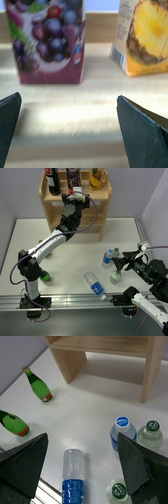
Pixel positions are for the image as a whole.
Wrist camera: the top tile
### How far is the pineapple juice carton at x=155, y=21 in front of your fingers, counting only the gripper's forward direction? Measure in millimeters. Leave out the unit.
80

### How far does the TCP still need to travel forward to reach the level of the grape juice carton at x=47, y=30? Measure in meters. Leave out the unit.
0.051

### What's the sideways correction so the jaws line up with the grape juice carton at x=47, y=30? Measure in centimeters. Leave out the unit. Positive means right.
-2.0

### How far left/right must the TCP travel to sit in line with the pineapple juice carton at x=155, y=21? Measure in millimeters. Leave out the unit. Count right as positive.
90

